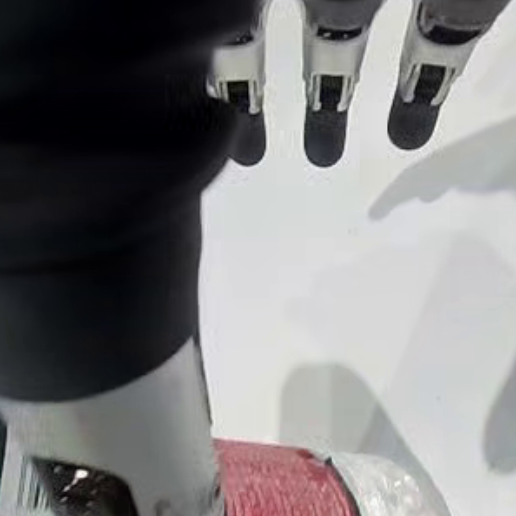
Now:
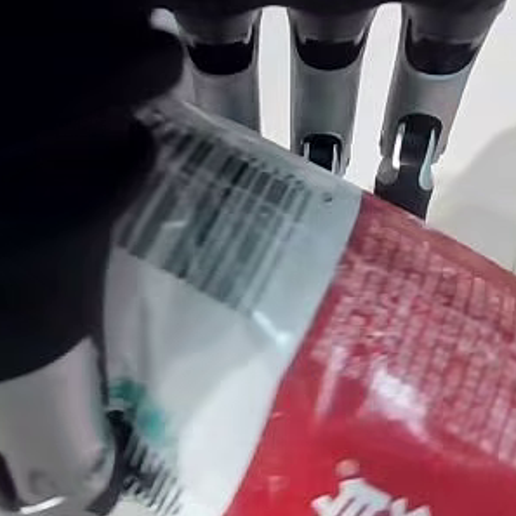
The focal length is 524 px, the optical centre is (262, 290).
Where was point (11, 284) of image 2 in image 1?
on the gripper
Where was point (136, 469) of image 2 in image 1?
on the gripper
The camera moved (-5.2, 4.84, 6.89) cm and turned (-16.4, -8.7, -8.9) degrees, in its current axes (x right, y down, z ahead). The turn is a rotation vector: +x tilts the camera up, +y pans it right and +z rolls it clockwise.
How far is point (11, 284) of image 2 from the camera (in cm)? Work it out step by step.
In image 1: it moves with the camera, so can't triangulate
Estimated depth ≈ 5.2 cm
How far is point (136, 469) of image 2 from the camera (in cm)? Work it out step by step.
In image 1: it moves with the camera, so can't triangulate
Estimated depth ≈ 7.8 cm
